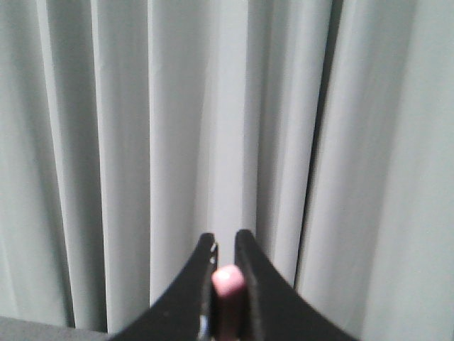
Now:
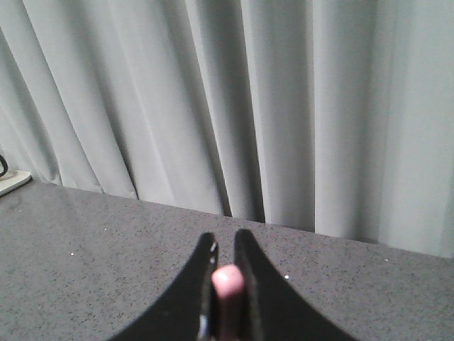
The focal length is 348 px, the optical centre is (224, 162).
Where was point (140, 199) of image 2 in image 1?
out of view
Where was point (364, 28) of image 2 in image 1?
[185, 177]
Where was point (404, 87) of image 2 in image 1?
[211, 220]
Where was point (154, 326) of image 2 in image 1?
on the gripper
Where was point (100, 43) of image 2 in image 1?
out of view
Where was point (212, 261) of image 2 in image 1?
on the gripper
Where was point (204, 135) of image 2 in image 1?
[58, 247]
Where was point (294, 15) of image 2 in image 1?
[138, 162]
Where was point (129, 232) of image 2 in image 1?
out of view
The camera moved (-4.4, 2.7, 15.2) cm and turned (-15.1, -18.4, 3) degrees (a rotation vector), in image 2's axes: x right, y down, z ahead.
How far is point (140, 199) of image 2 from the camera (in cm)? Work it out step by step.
In image 1: out of view, so can't triangulate
Depth ≈ 71.4 cm
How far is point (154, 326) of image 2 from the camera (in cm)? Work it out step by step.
In image 1: it moves with the camera, so can't triangulate
Depth ≈ 6.4 cm
